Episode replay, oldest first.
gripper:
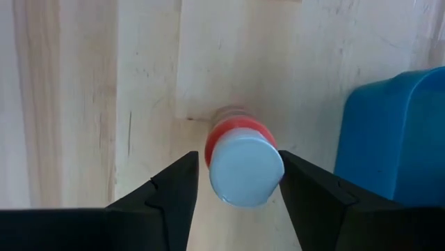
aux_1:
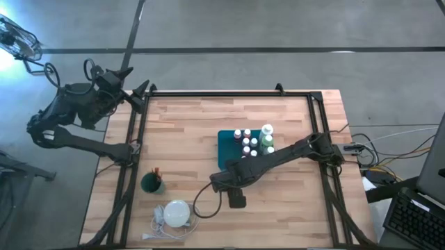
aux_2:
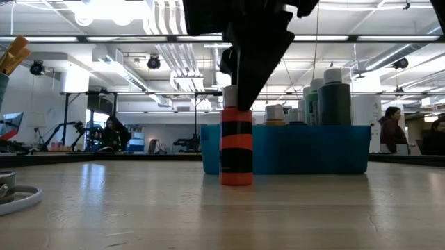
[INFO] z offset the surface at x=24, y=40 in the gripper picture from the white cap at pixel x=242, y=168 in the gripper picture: 8.9 cm.
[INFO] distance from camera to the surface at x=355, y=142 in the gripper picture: 15.1 cm.
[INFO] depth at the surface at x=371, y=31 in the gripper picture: 16.5 cm.
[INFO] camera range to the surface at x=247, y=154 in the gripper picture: 7.8 cm.
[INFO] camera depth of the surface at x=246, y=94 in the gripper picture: 17.3 cm.
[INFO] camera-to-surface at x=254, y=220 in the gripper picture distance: 18.9 cm.
